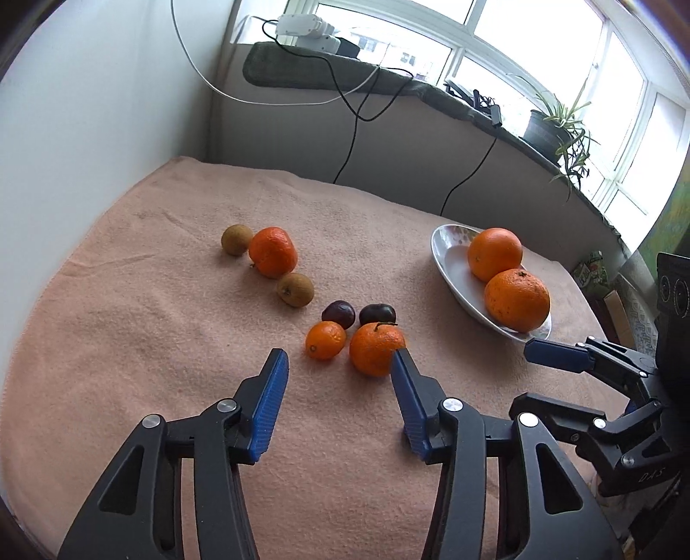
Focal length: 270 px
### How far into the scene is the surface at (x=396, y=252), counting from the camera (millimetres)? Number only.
284

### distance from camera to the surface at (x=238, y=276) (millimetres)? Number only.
201

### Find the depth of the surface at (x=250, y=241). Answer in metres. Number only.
0.211

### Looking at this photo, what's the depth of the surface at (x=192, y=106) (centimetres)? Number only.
29.9

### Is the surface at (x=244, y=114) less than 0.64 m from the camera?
yes

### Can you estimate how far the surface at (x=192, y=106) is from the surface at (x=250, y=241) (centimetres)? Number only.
30.7

